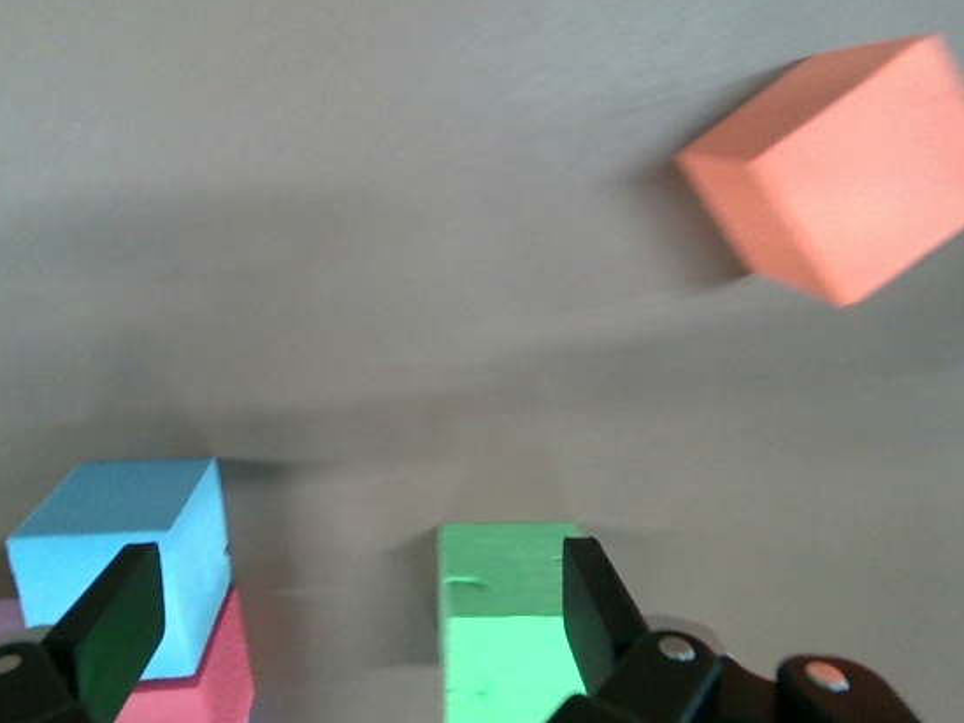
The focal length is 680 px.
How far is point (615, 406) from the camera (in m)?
0.288
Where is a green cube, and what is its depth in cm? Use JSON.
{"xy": [511, 671], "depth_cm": 24.6}
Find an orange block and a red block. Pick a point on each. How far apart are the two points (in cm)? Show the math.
Orange block: pixel (831, 179), depth ~ 21.0 cm
Red block: pixel (218, 695), depth ~ 27.2 cm
Gap in the image plane ~ 28.7 cm
Depth gap = 27.2 - 21.0 = 6.2 cm
Total distance = sqrt(gap in the image plane**2 + depth gap**2) = sqrt(28.7**2 + 6.2**2) = 29.4 cm
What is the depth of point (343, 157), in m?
0.262
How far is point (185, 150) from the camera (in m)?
0.260
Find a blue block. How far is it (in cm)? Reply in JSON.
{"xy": [109, 504], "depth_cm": 25.2}
